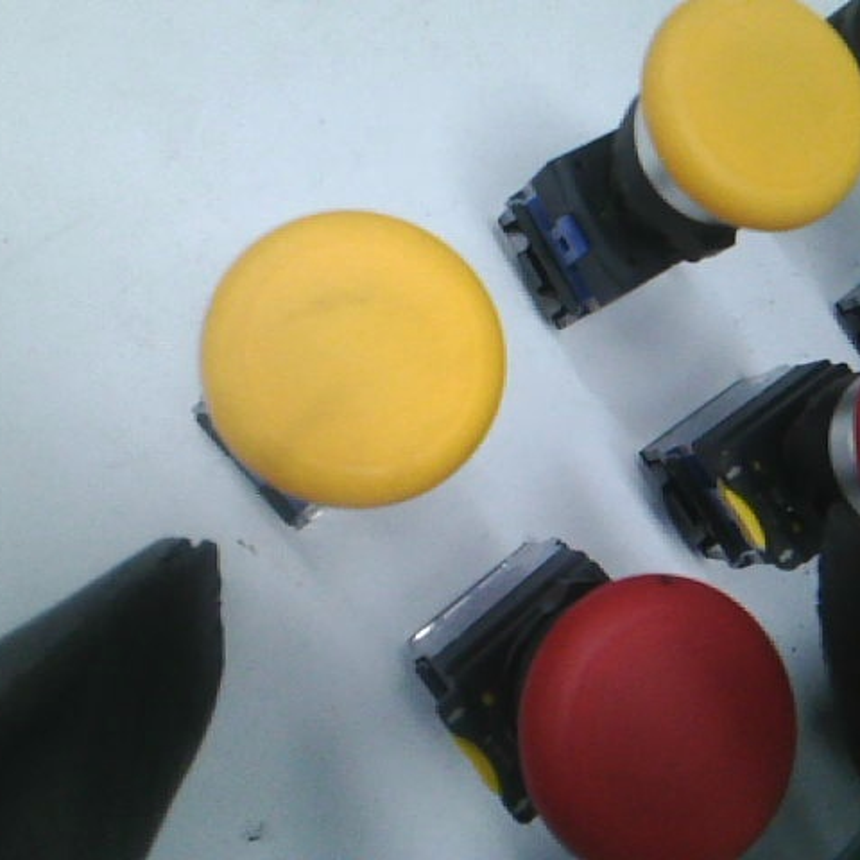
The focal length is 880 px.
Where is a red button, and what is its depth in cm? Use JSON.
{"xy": [658, 717], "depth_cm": 11.5}
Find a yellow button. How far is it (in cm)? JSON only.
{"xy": [357, 350], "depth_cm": 11.0}
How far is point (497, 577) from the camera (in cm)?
18.5
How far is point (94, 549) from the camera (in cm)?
16.7
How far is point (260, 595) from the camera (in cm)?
17.4
